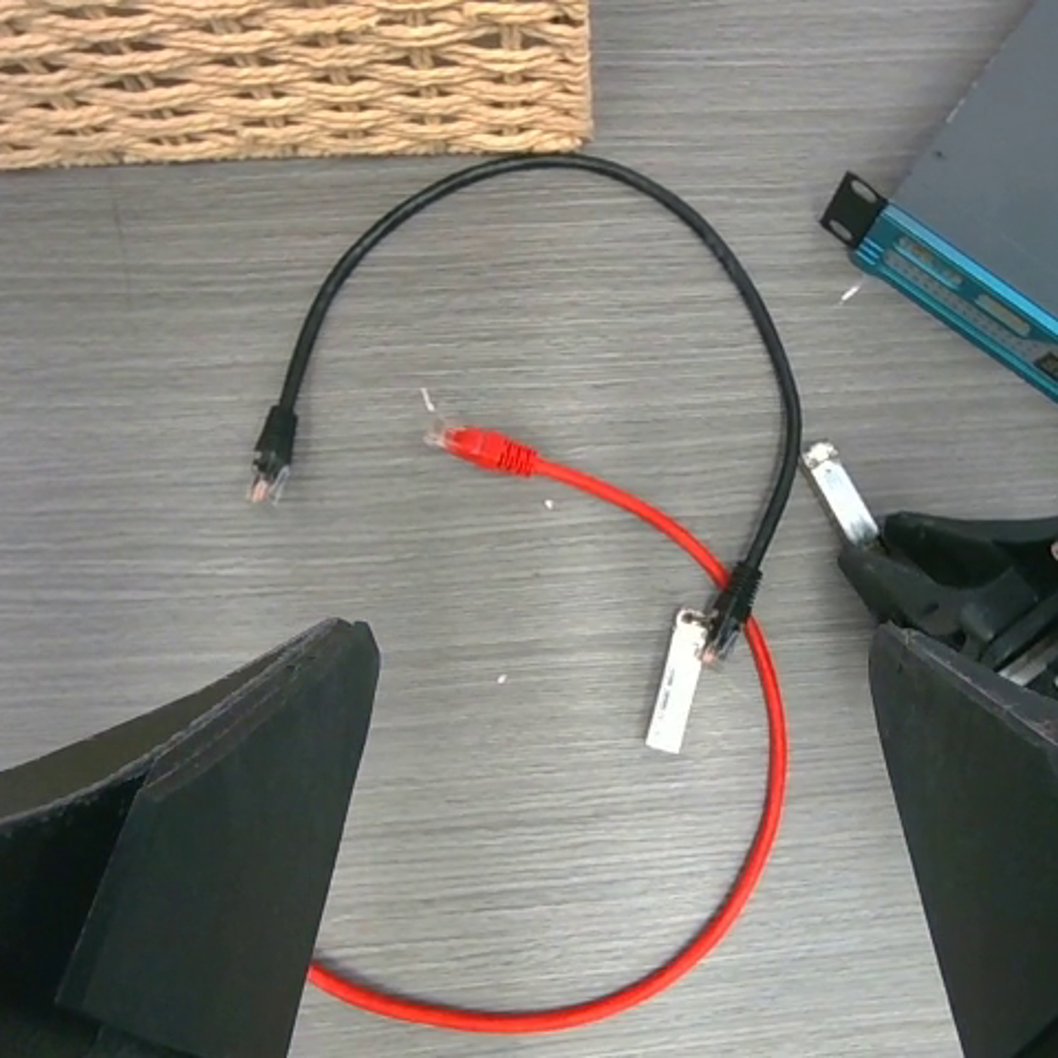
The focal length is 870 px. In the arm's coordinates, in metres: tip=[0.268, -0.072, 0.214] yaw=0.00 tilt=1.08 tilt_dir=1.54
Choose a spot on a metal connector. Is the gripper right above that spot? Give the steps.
Metal connector: at (838, 494)
Where the gripper would land: (598, 678)
Offset right in the image ≈ 0.097 m
Offset up in the image ≈ 0.074 m
Image right, in the arm's axes = (cos(yaw), sin(yaw)) = (cos(0.00), sin(0.00)) = (1.000, 0.000)
Image up, in the arm's axes = (-sin(yaw), cos(yaw)) = (0.000, 1.000)
Move = offset right × image right + offset up × image up = 0.097 × (1.000, 0.000) + 0.074 × (0.000, 1.000) = (0.097, 0.074) m
Goal = tip + move = (0.268, -0.072) + (0.097, 0.074) = (0.365, 0.002) m
Length of the move = √(0.097² + 0.074²) = 0.122 m
Lined up (within 0.02 m)? 0.122 ≥ 0.02, so no
